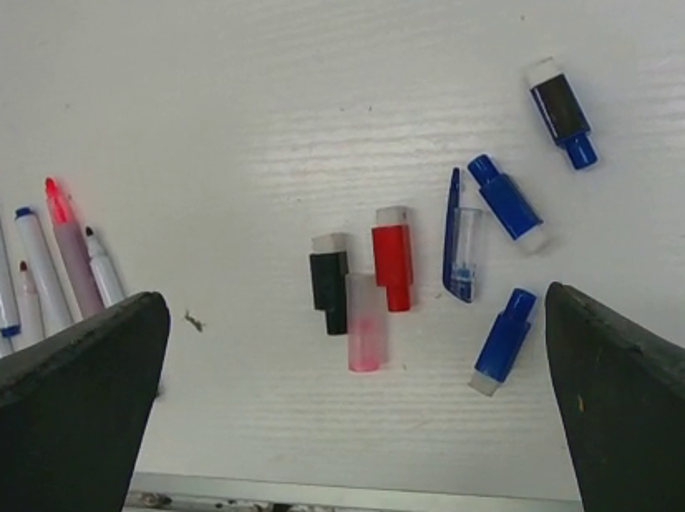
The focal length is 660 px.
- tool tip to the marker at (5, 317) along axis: 9.4 cm
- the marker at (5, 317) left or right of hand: left
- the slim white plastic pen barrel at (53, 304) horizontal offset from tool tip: left by 15.1 cm
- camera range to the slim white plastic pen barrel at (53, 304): 31.7 cm
